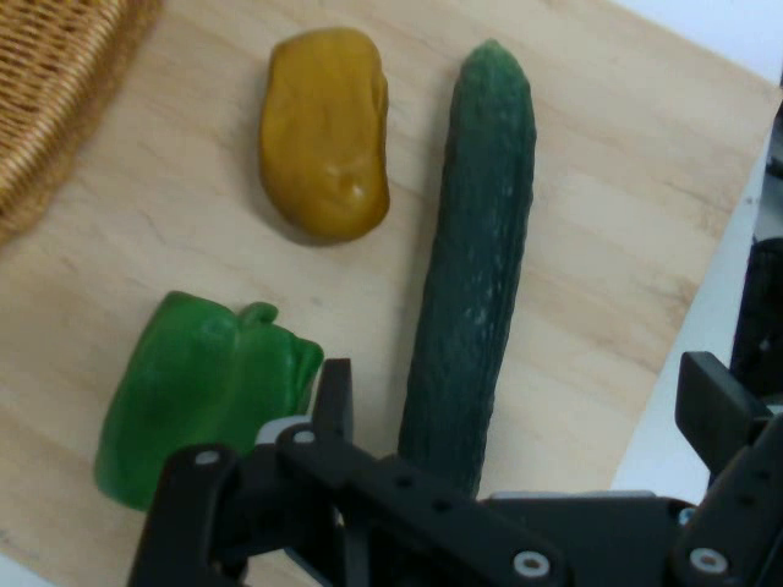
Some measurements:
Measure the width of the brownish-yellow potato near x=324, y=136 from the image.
5 cm.
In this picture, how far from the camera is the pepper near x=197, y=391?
25 cm.
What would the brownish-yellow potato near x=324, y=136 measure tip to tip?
9 cm.
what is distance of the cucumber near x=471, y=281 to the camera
29 cm.
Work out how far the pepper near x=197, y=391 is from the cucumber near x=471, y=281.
11 cm.
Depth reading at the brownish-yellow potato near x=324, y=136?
29 cm.
